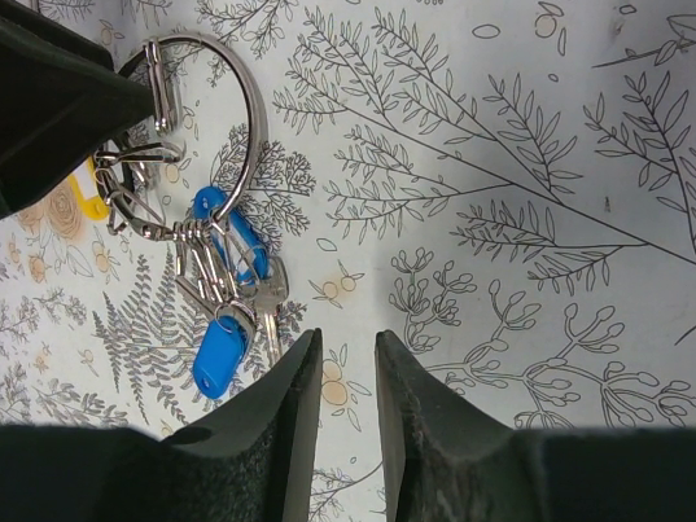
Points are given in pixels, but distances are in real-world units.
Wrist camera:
The distance from pixel <92, 422> to pixel <110, 148> is 7.0 inches.
Relative to the camera, pixel <92, 422> sits at a depth of 12.6 inches.
The distance from the camera to pixel <412, 257> comes out to 6.9 inches.
